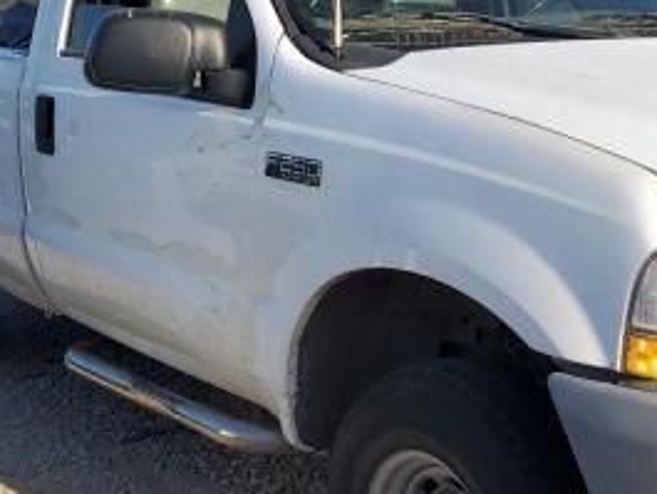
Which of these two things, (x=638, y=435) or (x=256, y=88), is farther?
(x=256, y=88)

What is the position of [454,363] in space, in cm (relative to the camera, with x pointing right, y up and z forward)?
(28, -26, 283)

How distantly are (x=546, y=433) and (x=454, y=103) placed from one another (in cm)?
76

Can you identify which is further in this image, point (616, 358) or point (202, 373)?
point (202, 373)

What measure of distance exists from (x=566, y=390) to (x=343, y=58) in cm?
116

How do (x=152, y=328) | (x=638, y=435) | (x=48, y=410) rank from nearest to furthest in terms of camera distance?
(x=638, y=435)
(x=152, y=328)
(x=48, y=410)

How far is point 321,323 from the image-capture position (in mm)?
3254

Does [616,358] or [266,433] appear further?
[266,433]

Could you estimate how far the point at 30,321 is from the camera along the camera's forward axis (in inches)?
267

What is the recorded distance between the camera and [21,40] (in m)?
5.24

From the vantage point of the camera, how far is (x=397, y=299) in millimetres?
3206

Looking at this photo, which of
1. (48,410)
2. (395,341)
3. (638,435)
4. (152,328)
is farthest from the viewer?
(48,410)

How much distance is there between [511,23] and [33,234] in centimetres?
185

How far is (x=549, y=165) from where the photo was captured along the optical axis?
2.54 m

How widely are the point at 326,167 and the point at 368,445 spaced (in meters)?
0.66

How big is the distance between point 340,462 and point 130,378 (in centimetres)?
126

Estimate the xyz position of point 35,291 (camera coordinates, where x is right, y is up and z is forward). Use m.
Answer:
(-1.04, -0.16, 4.76)

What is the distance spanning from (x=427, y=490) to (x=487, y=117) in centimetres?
88

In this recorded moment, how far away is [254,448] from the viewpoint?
355cm

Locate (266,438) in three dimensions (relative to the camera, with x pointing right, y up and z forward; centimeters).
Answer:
(-16, -51, 352)

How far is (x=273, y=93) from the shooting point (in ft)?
10.8

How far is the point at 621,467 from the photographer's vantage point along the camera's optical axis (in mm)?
2351

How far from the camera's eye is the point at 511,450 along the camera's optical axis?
2597mm
